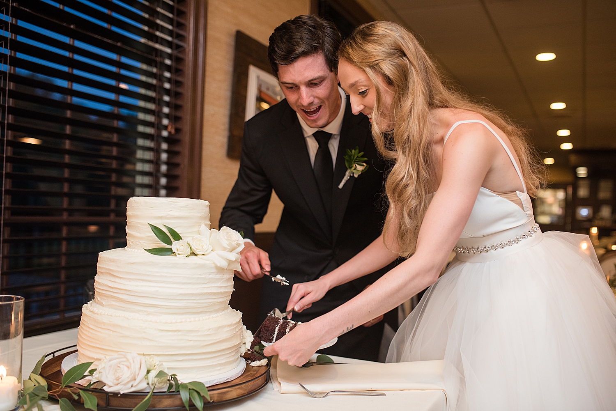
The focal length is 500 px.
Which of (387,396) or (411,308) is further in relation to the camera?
(411,308)

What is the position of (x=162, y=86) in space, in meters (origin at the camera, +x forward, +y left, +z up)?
(2.56, 0.75, 0.61)

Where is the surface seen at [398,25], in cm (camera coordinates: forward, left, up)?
(158, -29, 57)

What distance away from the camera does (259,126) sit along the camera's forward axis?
7.58 feet

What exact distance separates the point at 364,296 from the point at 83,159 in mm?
1578

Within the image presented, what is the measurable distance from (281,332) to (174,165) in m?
1.51

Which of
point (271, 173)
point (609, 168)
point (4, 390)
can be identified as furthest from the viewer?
point (609, 168)

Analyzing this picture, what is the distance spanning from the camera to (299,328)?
4.04 ft

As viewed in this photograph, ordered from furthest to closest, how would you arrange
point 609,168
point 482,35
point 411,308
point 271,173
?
point 609,168, point 482,35, point 411,308, point 271,173

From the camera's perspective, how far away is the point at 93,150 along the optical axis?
225 centimetres

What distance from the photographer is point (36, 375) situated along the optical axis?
1.07m

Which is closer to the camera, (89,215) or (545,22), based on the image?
(89,215)

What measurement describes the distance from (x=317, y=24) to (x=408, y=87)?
70 cm

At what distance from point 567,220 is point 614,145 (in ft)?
7.99

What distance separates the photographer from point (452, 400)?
1.23 m

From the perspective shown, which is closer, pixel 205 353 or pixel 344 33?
pixel 205 353

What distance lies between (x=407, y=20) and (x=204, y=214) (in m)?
3.88

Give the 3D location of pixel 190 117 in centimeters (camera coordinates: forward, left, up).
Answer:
(264, 62, 47)

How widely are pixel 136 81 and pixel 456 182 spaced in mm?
1753

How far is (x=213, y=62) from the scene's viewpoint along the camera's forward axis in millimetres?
2834

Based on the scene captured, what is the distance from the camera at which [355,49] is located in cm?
155

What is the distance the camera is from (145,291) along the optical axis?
1.08 metres

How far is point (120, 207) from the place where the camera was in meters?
2.39
